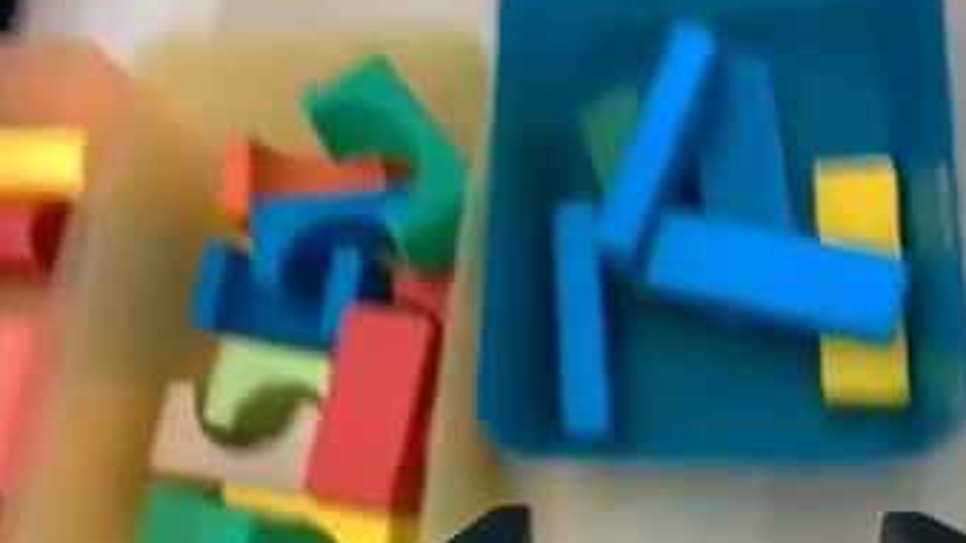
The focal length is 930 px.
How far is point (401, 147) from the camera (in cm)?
29.3
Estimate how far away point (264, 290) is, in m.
0.321
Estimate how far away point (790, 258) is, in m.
0.273
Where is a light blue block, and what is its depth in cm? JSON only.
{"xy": [741, 141], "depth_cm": 29.8}
